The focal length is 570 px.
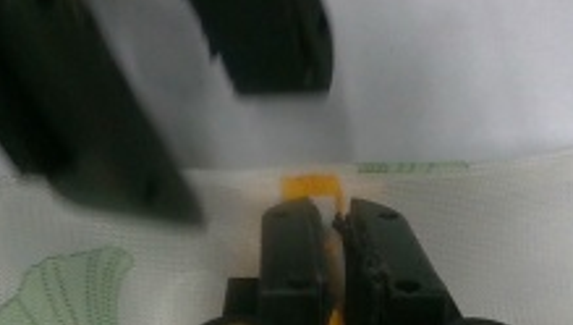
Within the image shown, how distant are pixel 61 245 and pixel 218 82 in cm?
6.2

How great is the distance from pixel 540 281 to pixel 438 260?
28 millimetres

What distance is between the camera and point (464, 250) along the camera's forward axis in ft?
0.486

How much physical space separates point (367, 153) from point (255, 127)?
0.104 ft

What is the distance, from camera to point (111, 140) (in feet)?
0.270

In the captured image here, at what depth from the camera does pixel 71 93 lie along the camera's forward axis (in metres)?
0.079

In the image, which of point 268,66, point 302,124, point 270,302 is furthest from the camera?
point 302,124

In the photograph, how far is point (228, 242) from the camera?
0.127 m

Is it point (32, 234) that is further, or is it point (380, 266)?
point (32, 234)

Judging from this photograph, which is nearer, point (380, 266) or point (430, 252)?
point (380, 266)

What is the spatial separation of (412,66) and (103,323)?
0.112 metres

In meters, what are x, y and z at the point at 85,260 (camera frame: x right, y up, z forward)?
(-0.049, -0.024, 0.135)

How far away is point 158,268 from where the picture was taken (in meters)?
0.129

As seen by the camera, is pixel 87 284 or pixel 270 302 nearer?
pixel 270 302

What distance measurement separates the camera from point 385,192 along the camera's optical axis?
0.150 m

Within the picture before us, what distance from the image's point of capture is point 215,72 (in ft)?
0.538

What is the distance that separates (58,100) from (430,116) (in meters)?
0.113

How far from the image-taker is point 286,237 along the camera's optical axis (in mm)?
91

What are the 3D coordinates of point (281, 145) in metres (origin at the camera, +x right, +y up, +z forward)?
(-0.002, 0.004, 0.157)

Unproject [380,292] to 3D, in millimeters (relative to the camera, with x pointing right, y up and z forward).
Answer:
(12, -17, 74)

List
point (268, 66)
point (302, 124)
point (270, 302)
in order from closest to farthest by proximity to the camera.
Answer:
point (270, 302) < point (268, 66) < point (302, 124)

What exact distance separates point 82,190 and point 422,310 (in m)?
0.053

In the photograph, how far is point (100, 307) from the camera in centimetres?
13.1
